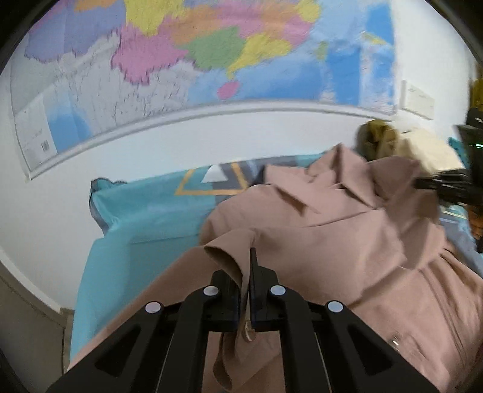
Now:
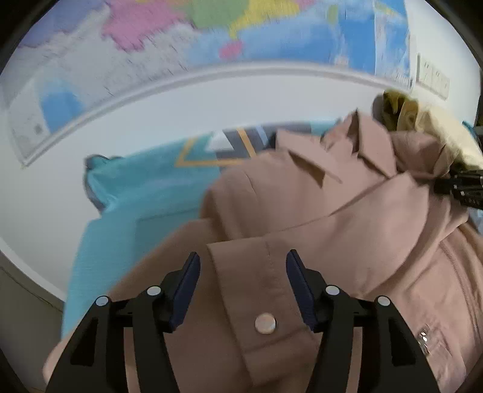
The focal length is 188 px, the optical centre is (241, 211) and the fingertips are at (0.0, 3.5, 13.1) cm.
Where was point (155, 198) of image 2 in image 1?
[156, 222]
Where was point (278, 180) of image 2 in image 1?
[265, 213]
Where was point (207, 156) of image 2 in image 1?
[204, 186]
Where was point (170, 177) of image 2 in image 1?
[170, 203]
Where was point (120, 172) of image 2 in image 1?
[124, 196]
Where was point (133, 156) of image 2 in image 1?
[136, 183]
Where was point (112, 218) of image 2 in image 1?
[115, 237]
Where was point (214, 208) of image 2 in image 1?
[213, 235]
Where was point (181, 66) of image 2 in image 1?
[182, 103]
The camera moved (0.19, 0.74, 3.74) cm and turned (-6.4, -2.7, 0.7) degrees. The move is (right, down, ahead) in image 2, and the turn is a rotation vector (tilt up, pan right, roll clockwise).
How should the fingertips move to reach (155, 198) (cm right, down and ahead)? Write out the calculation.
Match in image 1: (156, 222)
Lens distortion: small
Without the rotation = (156, 222) rotated by (6.4, 2.7, -0.7) degrees = (167, 202)
Disparity in x = 167 - 155 = 12 px
Pixels from centre = 167 - 241 = -74 px
Depth = (focal length × move right - pixels from centre × move ahead) / disparity = (188 × 0.19 - (-74) × 3.74) / 12 = (35.72 - (-276.76)) / 12 = 312.48 / 12 = 26.0 cm
Right of the camera ≈ -13.0 cm
Down from the camera ≈ -2.0 cm
From the fingertips = (right, down, depth) - fingertips = (-13.0, -2.0, 26.0) - (0.0, 3.5, 13.1) = (-13.0, -5.5, 12.9) cm
Between the fingers? no
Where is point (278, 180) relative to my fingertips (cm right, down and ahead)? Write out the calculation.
Match in image 1: (265, 213)
Lens distortion: too large to triangulate
Estimated depth ≈ 18.3 cm
Right of the camera = (x - centre x) × depth / focal length = (278 - 241) × 18.3 / 188 = 3.6 cm
Down from the camera = (y - centre y) × depth / focal length = (180 - 211) × 18.3 / 188 = -3.0 cm
From the fingertips = (right, down, depth) - fingertips = (3.6, -3.0, 18.3) - (0.0, 3.5, 13.1) = (3.6, -6.5, 5.2) cm
Between the fingers? no
